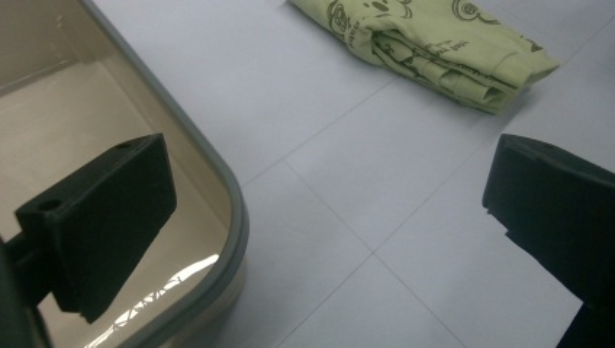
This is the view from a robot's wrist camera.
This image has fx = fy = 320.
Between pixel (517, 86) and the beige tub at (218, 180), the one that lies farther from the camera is pixel (517, 86).
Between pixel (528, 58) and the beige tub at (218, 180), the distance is 252 mm.
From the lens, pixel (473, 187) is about 230 mm away.
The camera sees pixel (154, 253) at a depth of 193 mm.
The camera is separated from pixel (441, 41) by 259 mm.
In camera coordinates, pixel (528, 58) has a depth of 241 mm.
